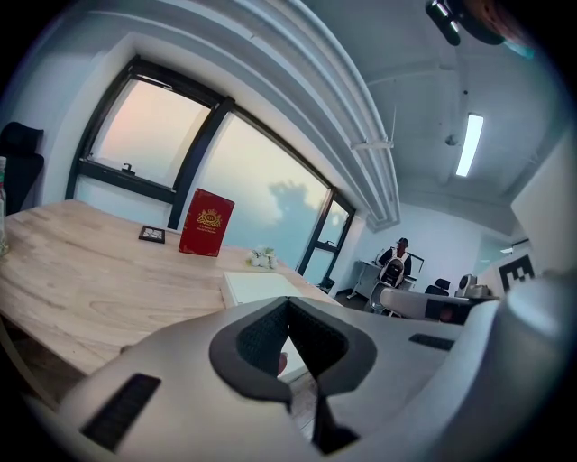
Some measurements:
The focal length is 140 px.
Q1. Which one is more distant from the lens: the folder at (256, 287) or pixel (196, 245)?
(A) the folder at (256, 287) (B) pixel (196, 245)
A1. B

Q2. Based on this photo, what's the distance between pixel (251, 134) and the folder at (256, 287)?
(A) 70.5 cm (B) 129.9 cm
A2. B

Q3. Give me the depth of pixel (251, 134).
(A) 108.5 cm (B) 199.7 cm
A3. A

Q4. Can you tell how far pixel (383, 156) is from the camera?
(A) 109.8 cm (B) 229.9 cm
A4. A

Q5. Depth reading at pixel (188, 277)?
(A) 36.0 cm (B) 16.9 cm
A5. A

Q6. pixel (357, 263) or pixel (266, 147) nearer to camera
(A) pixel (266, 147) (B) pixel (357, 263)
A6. A

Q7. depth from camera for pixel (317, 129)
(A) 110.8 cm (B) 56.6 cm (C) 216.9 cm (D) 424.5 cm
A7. A

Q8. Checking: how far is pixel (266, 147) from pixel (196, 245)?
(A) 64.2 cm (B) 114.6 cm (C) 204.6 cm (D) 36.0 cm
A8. B

